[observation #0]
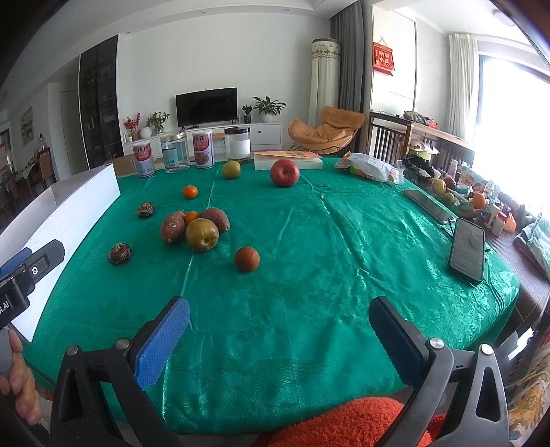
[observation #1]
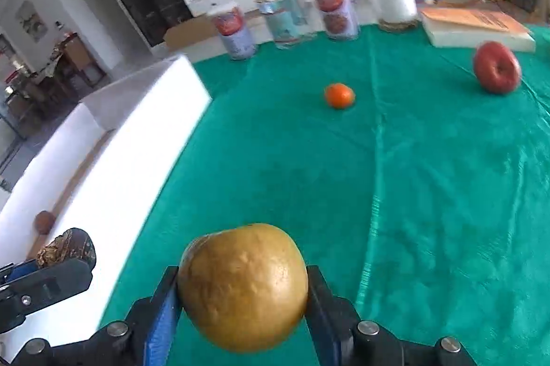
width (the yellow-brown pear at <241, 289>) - 46 mm.
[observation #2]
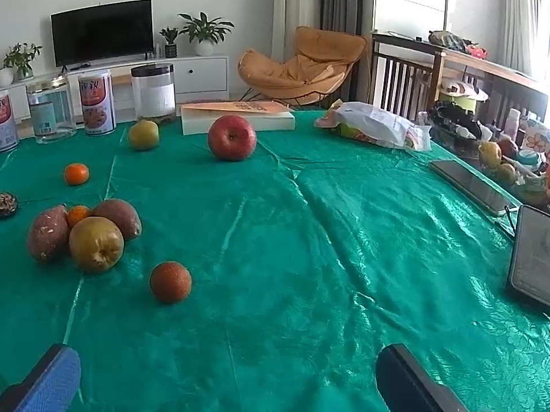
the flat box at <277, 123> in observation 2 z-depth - 610 mm.
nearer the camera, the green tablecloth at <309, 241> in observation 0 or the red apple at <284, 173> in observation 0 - The green tablecloth.
